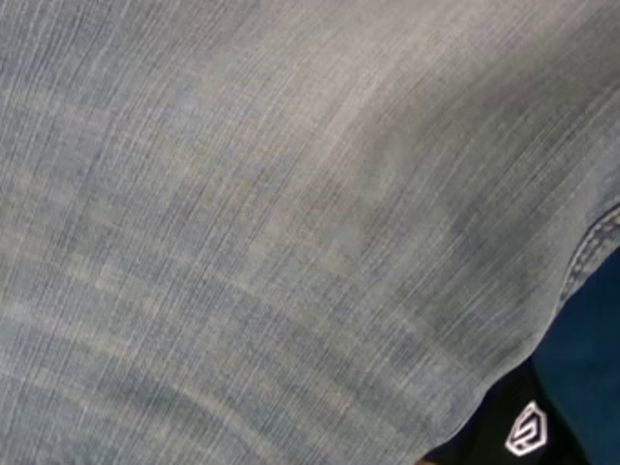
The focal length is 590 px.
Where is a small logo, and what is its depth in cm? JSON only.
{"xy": [529, 431], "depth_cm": 19.8}
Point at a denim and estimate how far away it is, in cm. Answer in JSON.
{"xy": [119, 256], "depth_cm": 20.1}
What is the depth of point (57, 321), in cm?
21.0
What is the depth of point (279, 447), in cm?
22.0
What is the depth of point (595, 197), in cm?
16.5
